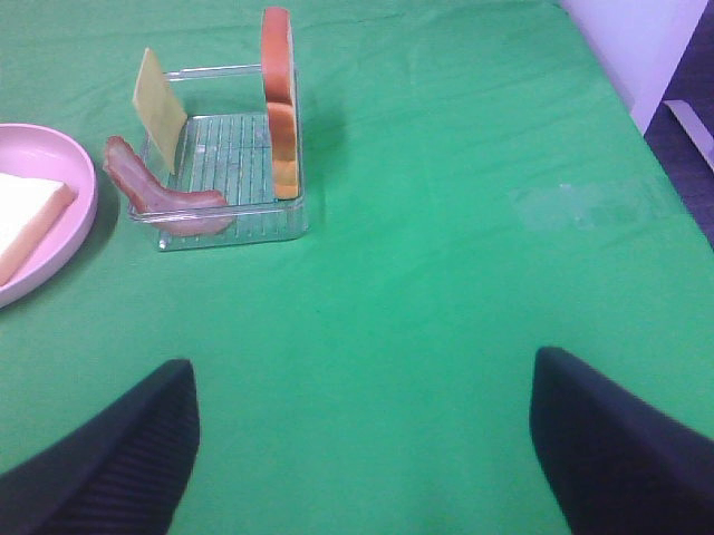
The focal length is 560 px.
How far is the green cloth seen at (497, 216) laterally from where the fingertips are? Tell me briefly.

It comes to 12.5cm to the right.

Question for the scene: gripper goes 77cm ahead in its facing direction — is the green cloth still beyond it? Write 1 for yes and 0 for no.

0

